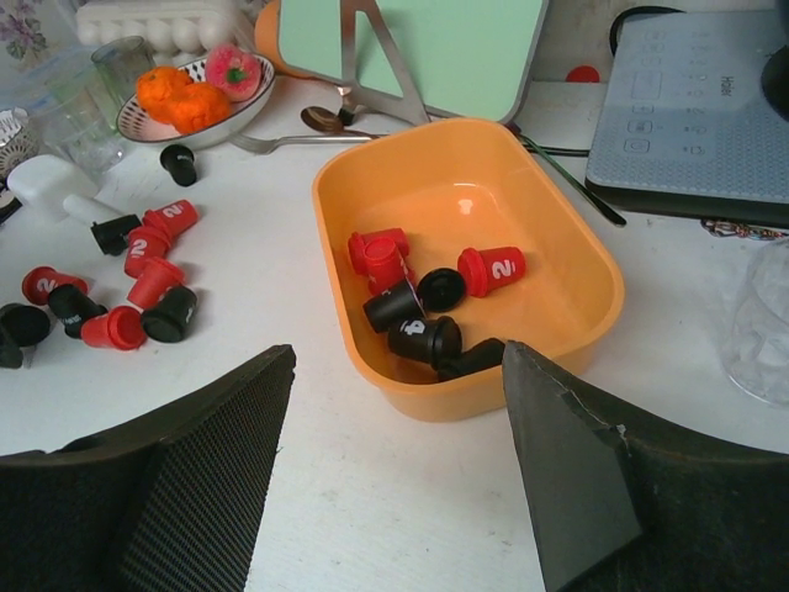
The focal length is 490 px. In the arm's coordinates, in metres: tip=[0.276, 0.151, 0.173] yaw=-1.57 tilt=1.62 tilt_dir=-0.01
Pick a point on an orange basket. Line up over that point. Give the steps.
Orange basket: at (456, 181)
Where the gripper would land: (448, 525)
Offset right in the image ~ 0.030 m
Offset up in the image ~ 0.285 m
Image right, in the arm's axes = (cos(yaw), sin(yaw)) = (cos(-1.57), sin(-1.57)) = (0.001, -1.000)
Image up, in the arm's axes = (-sin(yaw), cos(yaw)) = (1.000, 0.001)
Move = offset right * image right + offset up * image up = 0.030 * (0.001, -1.000) + 0.285 * (1.000, 0.001) = (0.285, -0.030) m
Target = tip + move = (0.276, 0.151) + (0.285, -0.030) = (0.561, 0.121) m
Distance to move = sqrt(0.285**2 + (-0.030)**2) = 0.287 m
Already lined up (within 0.02 m)? 0.287 >= 0.02, so no
